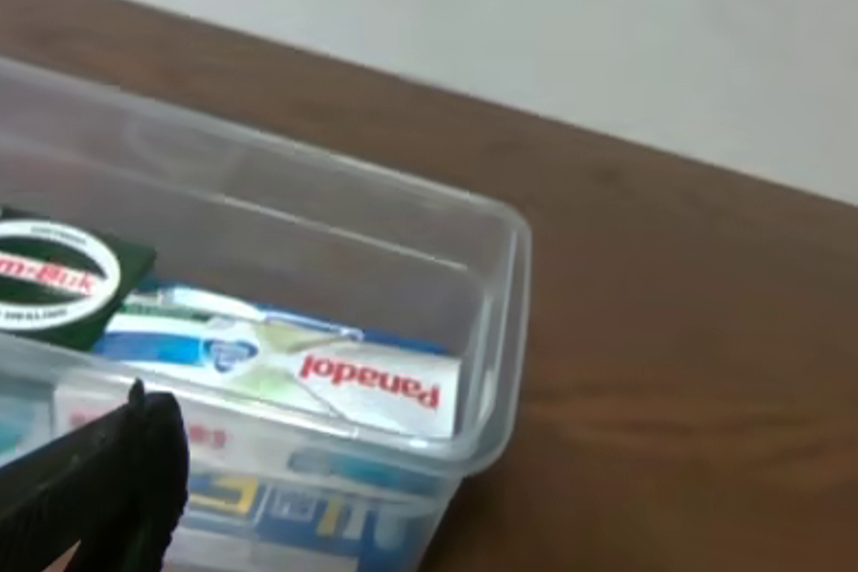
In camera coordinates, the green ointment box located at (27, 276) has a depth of 23.7 centimetres.
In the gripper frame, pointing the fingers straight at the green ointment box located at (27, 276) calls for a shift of 17.1 centimetres to the left and 5.2 centimetres down.
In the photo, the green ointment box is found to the left of the gripper.
